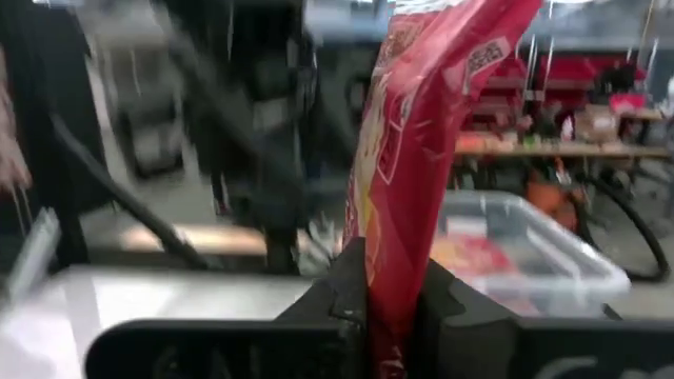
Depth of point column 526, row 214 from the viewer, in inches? approx. 18.0 inches
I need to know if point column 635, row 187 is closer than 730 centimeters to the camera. yep
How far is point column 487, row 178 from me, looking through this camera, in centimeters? approx. 277.7 centimeters
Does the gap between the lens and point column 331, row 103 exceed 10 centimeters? yep
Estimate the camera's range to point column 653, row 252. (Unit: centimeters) approx. 223.2 centimeters
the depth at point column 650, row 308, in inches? approx. 71.2 inches
